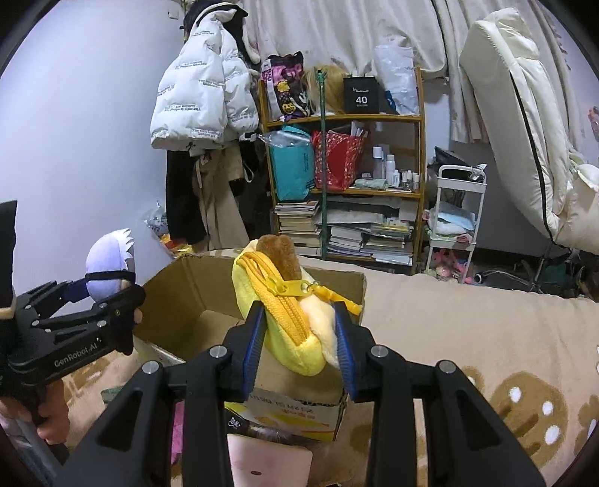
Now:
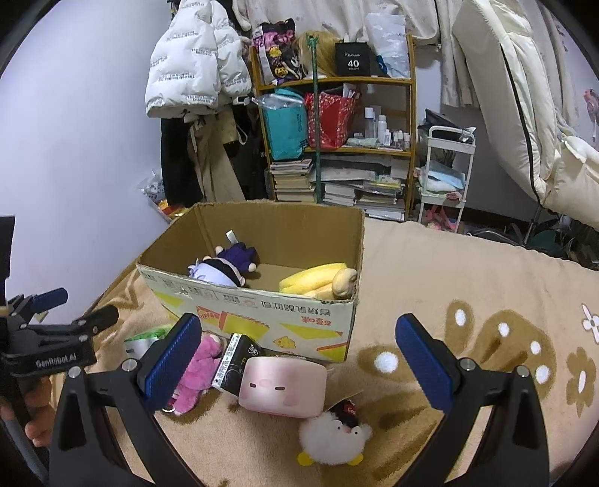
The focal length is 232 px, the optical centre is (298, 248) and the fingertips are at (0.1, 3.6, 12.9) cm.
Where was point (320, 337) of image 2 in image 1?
[304, 424]
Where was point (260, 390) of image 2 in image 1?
[235, 471]
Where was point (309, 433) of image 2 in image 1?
out of view
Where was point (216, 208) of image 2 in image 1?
[204, 260]
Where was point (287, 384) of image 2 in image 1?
[264, 470]
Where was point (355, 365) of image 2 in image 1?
[347, 443]
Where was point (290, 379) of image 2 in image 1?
[268, 465]
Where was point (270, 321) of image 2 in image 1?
[247, 404]
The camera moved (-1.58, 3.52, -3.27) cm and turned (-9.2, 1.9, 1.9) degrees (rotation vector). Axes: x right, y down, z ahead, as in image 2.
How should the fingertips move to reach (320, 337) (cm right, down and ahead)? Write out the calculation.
Same point in image 1: (304, 424)
Lens distortion: too large to triangulate
Depth by eye ≈ 20.0 cm
Right of the camera ≈ 2.0 cm
Down from the camera ≈ 8.1 cm
From the fingertips = (right, down, depth) − fingertips = (2.0, 8.1, 20.0) − (0.1, 3.6, 12.9) = (1.9, 4.5, 7.1) cm
Between the fingers? no
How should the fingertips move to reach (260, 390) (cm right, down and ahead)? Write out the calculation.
Same point in image 1: (235, 471)
Lens distortion: too large to triangulate
Depth by eye ≈ 16.6 cm
Right of the camera ≈ -3.2 cm
Down from the camera ≈ 11.8 cm
From the fingertips = (right, down, depth) − fingertips = (-3.2, 11.8, 16.6) − (0.1, 3.6, 12.9) = (-3.3, 8.2, 3.7) cm
Between the fingers? no
